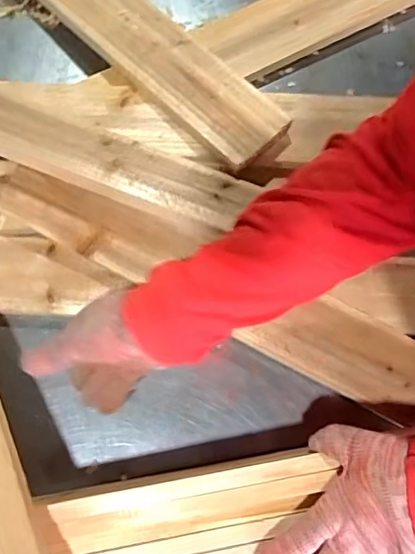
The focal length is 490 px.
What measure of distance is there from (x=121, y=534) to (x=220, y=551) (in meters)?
0.080

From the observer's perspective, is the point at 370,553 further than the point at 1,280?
No

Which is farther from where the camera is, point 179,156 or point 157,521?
point 179,156

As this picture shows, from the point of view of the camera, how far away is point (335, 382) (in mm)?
474

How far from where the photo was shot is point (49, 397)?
475 mm

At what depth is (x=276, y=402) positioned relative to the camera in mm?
487

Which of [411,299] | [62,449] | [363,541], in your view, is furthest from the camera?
[411,299]

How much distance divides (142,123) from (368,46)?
28.2 centimetres

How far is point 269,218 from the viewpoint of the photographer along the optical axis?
358 mm

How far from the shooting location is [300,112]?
547mm

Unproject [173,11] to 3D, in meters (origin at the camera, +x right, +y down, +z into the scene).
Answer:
(-0.042, -0.304, 0.619)

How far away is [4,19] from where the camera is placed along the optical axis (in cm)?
60.3

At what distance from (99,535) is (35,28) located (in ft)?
1.822

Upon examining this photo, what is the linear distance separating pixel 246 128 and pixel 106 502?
37.4 cm

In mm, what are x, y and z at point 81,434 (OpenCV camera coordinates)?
(-123, 154, 459)

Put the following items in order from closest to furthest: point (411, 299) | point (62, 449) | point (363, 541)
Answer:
point (363, 541)
point (62, 449)
point (411, 299)

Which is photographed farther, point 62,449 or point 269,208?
point 62,449

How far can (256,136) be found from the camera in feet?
1.693

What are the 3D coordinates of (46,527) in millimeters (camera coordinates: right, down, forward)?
(-126, 197, 358)

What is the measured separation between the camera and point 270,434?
481 millimetres

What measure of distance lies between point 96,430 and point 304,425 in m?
0.207

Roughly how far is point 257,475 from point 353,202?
215 mm

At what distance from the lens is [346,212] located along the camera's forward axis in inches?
13.59
